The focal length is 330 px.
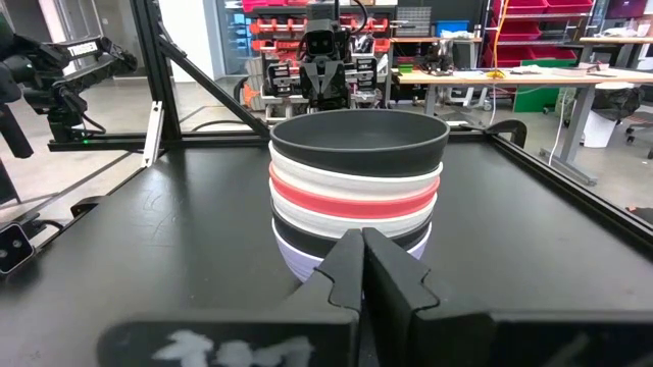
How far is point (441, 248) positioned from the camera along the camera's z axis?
362 mm

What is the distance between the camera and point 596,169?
2456 mm

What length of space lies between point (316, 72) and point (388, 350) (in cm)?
52.0

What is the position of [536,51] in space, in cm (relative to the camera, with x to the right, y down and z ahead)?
(226.3, -145.9, 354.9)

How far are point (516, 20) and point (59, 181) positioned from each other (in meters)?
4.57

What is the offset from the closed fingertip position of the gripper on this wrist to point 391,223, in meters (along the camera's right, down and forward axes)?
(0.032, 0.007, 0.112)

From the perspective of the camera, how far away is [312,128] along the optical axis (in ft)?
0.99

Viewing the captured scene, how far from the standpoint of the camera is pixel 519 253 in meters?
0.35

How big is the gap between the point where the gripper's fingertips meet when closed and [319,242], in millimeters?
128

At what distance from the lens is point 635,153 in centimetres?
269.9

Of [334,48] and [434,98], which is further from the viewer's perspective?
[434,98]

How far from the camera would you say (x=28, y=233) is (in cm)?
36.5

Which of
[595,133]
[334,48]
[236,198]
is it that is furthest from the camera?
[595,133]

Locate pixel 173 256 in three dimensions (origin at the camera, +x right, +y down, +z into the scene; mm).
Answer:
(-170, 78, 364)

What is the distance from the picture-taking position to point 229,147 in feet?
2.21

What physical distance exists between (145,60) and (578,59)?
3.89 metres

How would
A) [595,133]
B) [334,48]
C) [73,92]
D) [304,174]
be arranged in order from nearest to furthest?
[304,174] → [334,48] → [73,92] → [595,133]

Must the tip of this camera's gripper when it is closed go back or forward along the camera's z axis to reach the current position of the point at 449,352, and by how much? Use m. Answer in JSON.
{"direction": "back", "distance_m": 0.066}

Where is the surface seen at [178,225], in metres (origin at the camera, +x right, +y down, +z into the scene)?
(-0.190, 0.051, 0.418)

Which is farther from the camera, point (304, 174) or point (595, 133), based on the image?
point (595, 133)

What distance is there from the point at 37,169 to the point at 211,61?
9.269 feet

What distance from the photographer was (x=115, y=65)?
0.71m

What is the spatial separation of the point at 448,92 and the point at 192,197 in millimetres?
3221

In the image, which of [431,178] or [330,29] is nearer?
[431,178]

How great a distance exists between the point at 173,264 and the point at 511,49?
164.79 inches

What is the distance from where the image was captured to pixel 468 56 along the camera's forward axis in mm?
3095

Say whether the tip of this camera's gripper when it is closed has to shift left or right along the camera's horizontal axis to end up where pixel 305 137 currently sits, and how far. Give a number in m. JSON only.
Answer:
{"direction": "left", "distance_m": 0.030}
